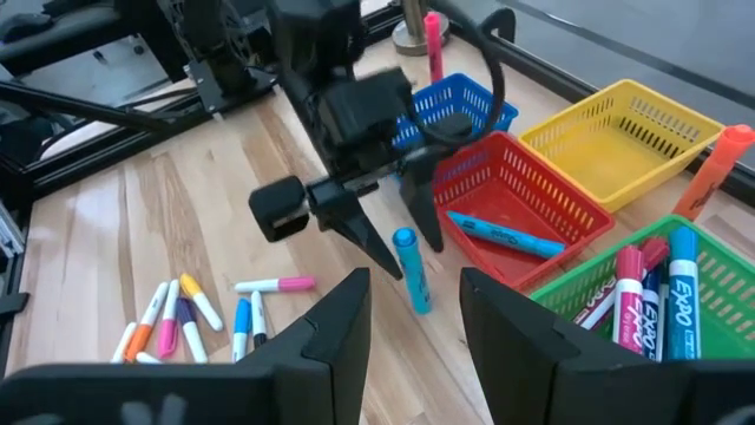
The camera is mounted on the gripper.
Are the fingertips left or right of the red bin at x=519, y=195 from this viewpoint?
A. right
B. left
B. left
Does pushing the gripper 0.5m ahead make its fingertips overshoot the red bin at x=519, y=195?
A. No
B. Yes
B. Yes
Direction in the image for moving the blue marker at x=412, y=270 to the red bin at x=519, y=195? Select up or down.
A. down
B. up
B. up
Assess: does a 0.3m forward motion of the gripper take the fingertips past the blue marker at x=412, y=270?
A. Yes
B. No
A. Yes
